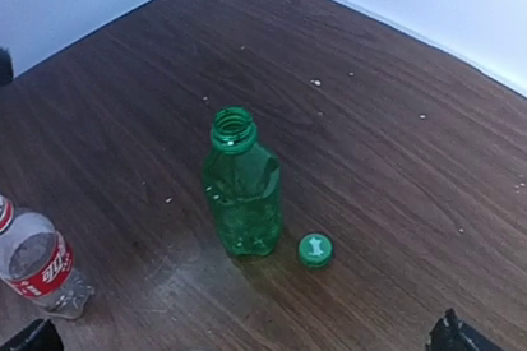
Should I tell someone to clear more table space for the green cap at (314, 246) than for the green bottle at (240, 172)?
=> no
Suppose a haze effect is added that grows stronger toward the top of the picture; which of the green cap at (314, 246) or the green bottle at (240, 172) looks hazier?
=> the green bottle
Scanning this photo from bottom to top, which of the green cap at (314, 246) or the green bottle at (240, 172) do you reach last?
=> the green bottle
